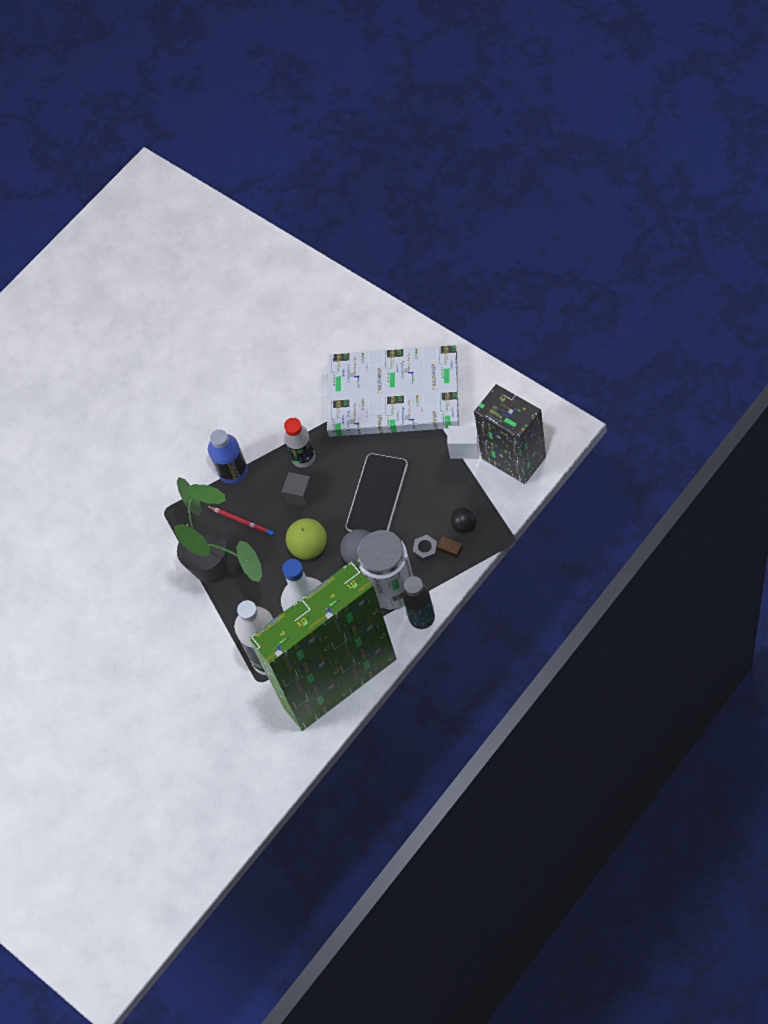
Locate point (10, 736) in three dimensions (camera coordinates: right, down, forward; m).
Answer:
(-0.628, 0.378, 3.002)

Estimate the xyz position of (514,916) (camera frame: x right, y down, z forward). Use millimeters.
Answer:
(222, 689, 3038)

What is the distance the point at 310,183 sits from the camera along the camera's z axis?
429.3 cm

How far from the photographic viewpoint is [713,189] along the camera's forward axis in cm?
413.3

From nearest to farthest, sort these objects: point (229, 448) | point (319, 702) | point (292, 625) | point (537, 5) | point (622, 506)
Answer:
point (292, 625) → point (319, 702) → point (229, 448) → point (622, 506) → point (537, 5)

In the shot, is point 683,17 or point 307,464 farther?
point 683,17

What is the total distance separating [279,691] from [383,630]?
0.192 m

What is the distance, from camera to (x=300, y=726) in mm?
2918

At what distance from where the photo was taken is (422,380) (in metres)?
3.191

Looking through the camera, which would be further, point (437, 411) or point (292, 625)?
point (437, 411)

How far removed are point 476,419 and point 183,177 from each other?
0.897 metres

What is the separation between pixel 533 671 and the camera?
11.956ft

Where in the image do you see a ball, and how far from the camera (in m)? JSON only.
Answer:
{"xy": [463, 519], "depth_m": 3.033}

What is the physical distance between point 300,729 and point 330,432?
1.819 feet

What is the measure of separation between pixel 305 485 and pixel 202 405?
28.7cm

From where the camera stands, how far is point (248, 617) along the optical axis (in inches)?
111.09

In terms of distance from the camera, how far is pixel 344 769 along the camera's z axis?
141.74 inches

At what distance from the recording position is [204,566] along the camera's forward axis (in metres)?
3.014

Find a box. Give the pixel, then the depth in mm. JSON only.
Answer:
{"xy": [510, 433], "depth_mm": 2957}
